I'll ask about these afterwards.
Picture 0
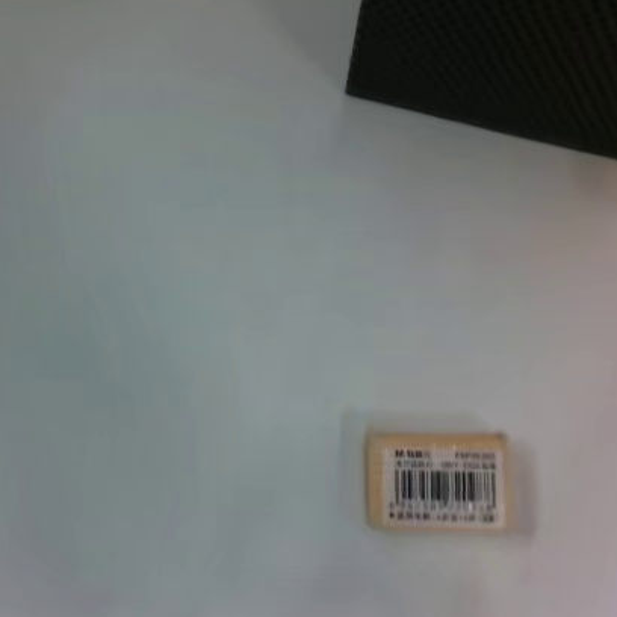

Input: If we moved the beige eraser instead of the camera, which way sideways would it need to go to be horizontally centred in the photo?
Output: Left.
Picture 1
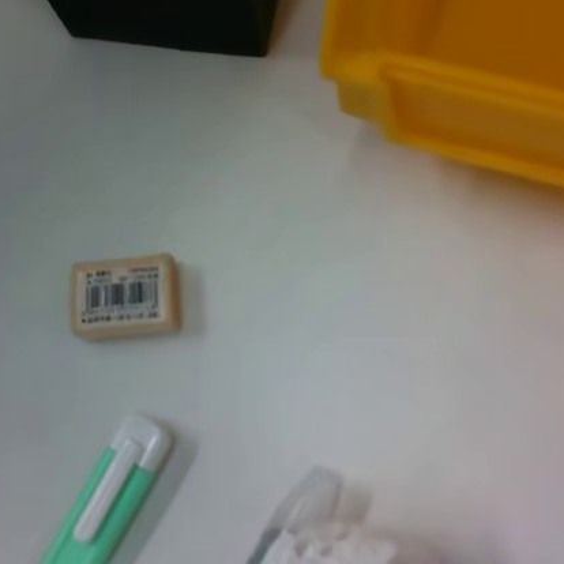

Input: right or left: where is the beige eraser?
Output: Left.
